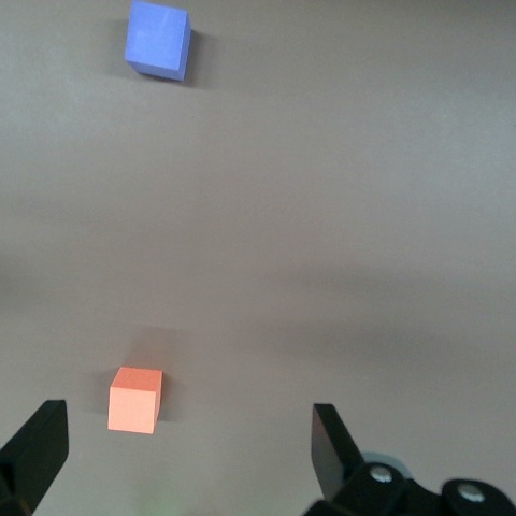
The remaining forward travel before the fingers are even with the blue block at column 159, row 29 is 31 centimetres.
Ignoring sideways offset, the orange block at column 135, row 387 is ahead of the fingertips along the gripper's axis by 37 centimetres.
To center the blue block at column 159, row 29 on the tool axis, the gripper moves 5 centimetres left and 27 centimetres up.
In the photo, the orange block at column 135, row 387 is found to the left of the gripper.
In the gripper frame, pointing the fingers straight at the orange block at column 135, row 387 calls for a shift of 10 centimetres left and 15 centimetres down.
